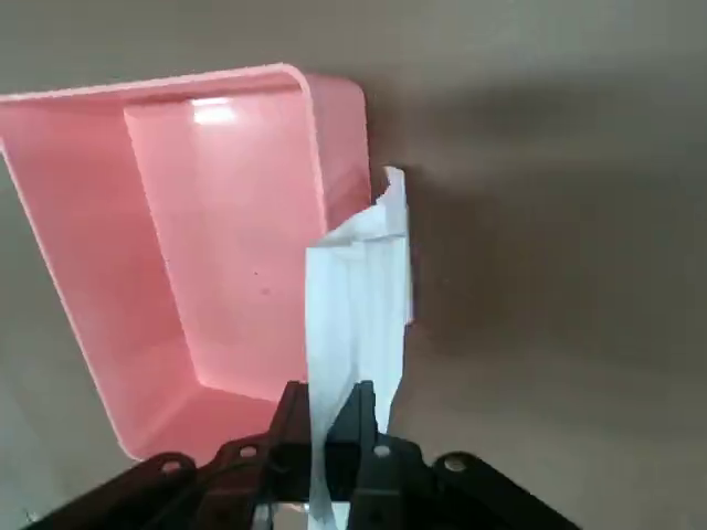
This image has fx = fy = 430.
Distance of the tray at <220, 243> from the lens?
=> That's 15.2 in.
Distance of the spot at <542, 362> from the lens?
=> That's 12.8 in.
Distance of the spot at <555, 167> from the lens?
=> That's 10.6 in.
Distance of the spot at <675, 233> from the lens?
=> That's 10.2 in.
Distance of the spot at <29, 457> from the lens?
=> That's 28.9 in.
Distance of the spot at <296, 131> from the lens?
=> That's 12.5 in.
